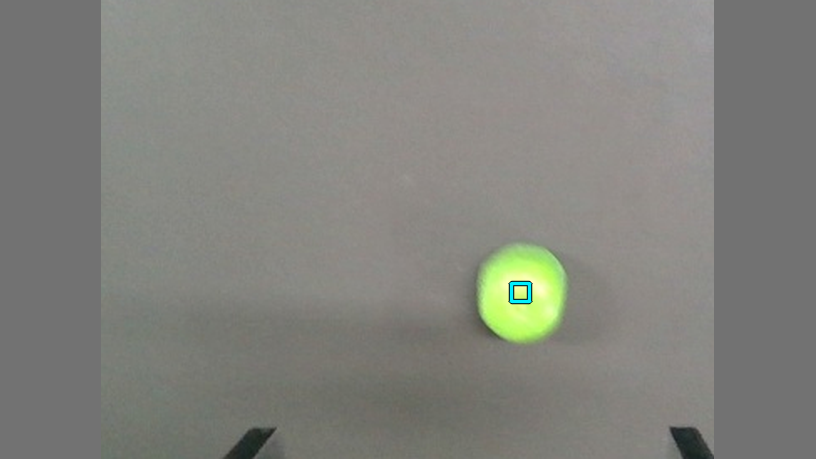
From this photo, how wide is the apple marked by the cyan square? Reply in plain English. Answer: Maybe 2.7 inches.
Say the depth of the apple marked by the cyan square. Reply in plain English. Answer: 19.1 inches, roughly.
